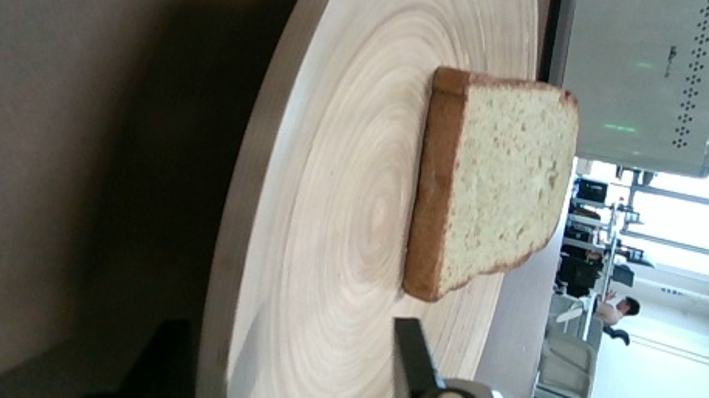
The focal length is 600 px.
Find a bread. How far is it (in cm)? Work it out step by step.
Pixel: (489, 177)
Endpoints: (479, 275), (509, 77)
Span in the image = sqrt((509 - 479)^2 + (275 - 77)^2) = 200 px
Real span ≈ 10.9 cm
Distance = focal length * real span / span in the image = 600 * 10.9 / 200 = 32.7 cm
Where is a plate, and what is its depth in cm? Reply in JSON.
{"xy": [342, 132], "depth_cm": 21.7}
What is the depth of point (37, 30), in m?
0.12
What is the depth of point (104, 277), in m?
0.15
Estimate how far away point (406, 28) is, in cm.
24.6
